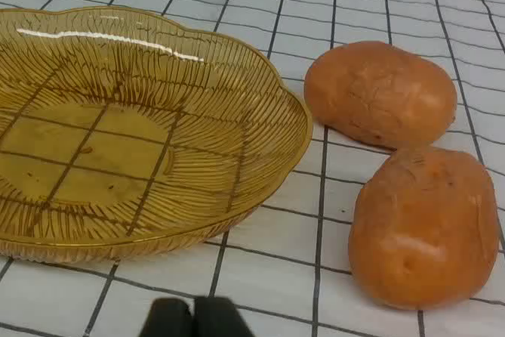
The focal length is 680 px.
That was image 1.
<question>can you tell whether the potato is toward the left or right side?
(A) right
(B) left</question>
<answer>A</answer>
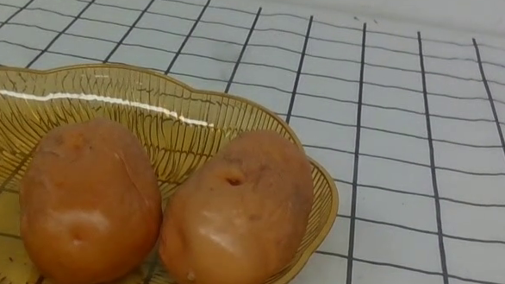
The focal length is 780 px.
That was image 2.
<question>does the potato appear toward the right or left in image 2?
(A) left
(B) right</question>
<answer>A</answer>
